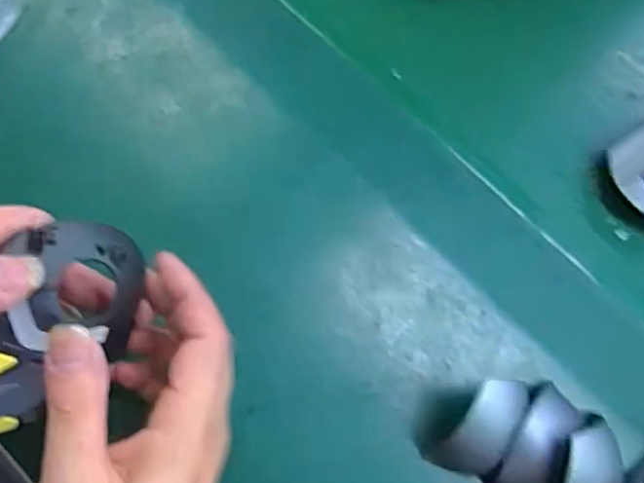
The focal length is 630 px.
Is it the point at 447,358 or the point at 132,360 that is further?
the point at 447,358

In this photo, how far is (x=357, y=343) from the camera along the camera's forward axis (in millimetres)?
360

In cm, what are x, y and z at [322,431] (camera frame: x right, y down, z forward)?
(-0.1, 10.4, 33.7)

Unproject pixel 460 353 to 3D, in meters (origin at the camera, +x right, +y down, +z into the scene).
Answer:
(0.074, 0.064, 0.365)

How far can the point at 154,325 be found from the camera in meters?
0.30

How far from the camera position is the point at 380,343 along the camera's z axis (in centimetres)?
36.1

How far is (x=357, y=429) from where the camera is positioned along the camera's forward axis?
34.1 centimetres

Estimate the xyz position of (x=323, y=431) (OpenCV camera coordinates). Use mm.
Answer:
(0, 104, 337)

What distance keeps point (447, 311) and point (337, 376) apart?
7.4 cm

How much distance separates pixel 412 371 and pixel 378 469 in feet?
0.19

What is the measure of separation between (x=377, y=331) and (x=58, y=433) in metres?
0.20

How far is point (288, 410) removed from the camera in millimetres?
337

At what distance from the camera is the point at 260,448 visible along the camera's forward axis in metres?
0.33

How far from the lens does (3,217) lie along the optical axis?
0.26 metres

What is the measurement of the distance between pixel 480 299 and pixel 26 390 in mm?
254

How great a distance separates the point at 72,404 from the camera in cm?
21.6

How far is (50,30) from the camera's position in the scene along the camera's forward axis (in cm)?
38.4

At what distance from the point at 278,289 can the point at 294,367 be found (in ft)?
0.16

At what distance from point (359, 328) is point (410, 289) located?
0.04m
